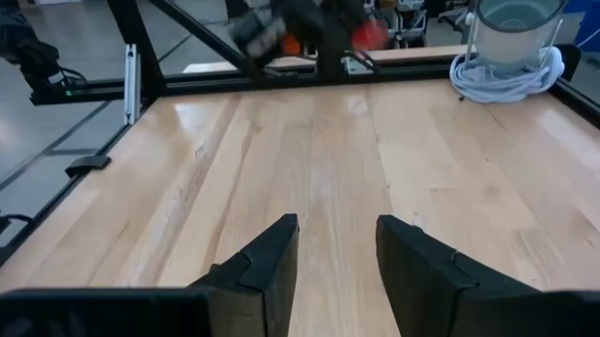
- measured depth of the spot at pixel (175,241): 13.3 in.
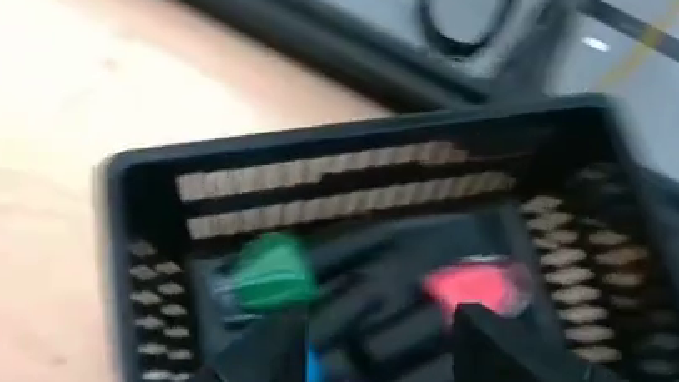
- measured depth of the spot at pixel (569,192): 7.4 in.
